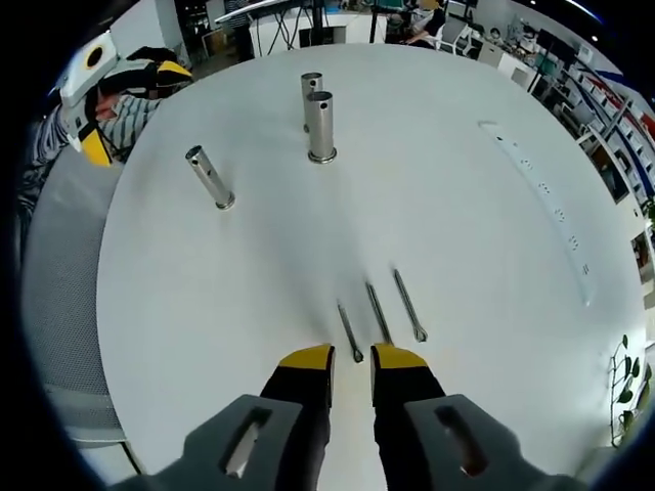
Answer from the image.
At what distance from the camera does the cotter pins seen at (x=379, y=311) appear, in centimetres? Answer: 13.5
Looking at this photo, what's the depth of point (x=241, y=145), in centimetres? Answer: 19.9
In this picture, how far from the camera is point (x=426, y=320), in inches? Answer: 5.2
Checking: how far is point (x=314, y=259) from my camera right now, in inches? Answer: 5.9
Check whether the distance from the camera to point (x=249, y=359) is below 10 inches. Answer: Yes.
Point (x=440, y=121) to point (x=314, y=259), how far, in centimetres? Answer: 23.8
